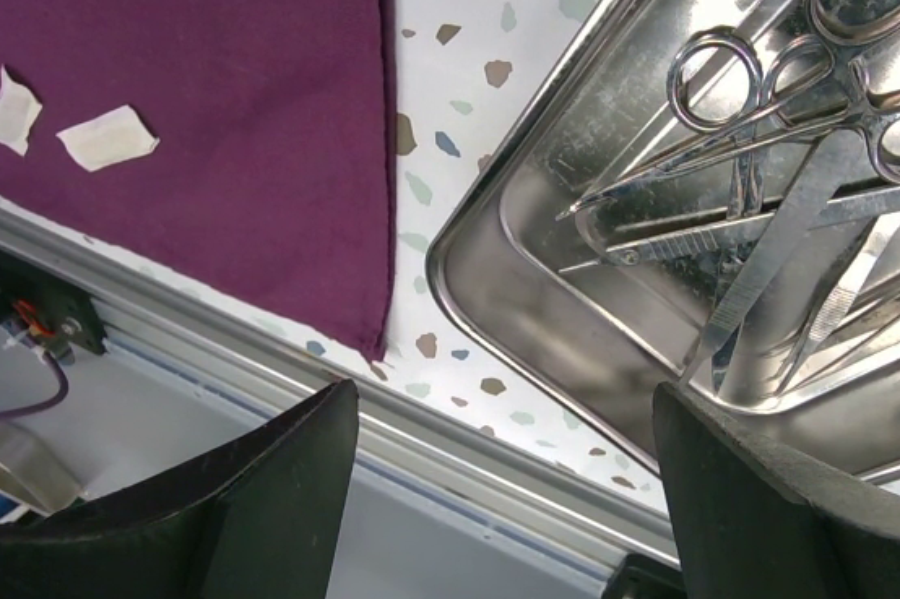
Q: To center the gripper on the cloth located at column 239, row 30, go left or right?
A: left
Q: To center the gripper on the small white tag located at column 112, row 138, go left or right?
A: left
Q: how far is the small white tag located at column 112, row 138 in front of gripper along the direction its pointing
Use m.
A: roughly 0.185 m
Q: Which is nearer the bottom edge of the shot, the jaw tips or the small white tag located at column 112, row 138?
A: the jaw tips
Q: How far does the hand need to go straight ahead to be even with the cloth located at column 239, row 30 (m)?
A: roughly 0.151 m
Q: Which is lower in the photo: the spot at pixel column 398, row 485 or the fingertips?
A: the spot at pixel column 398, row 485
